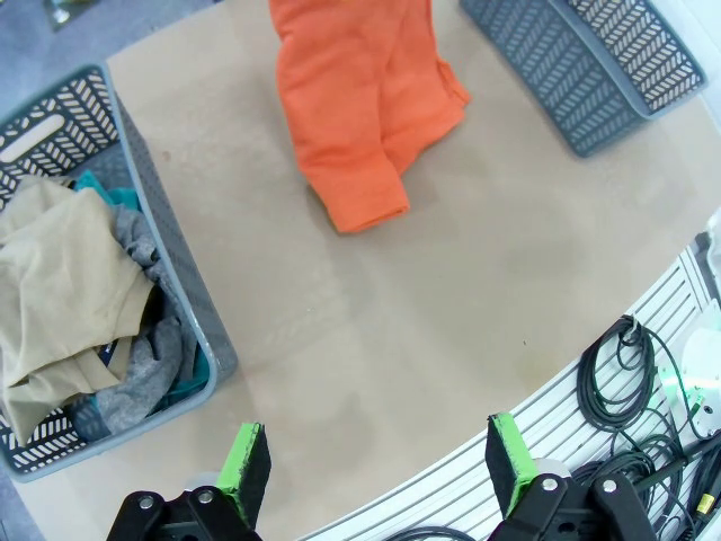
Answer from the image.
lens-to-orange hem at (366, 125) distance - 33.9 centimeters
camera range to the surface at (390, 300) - 38.9 centimeters
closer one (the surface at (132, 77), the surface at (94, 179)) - The surface at (94, 179)
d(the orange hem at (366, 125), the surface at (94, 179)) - 27.2 centimeters
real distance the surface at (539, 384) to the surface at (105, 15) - 214.0 centimeters
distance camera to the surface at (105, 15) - 128.8 centimeters
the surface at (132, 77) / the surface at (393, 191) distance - 34.6 centimeters
